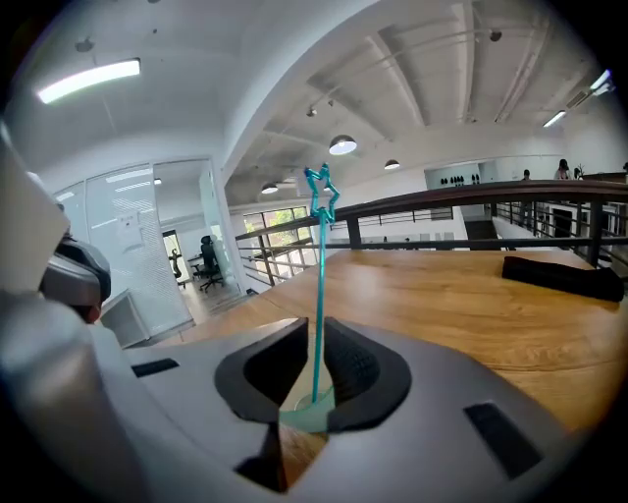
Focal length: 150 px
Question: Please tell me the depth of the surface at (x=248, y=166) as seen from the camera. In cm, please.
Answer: 432 cm.

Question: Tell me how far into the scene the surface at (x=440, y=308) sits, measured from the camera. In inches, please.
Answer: 8 in.

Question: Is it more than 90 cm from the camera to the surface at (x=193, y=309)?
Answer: Yes.

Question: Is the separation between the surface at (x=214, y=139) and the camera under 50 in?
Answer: No.

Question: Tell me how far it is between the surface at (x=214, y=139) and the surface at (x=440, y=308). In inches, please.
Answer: 121 in.

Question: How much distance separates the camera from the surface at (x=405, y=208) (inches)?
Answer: 24 in.

